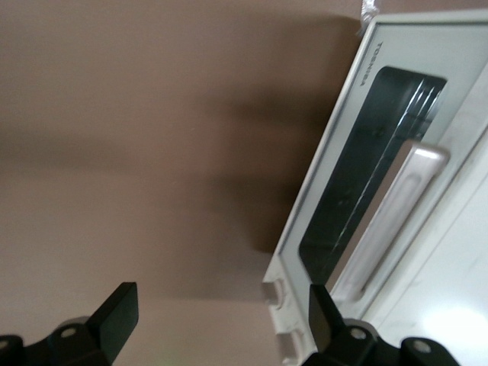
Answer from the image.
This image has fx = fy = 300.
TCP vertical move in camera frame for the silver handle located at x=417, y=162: up
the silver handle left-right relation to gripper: right
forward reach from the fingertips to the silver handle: 3.5 cm
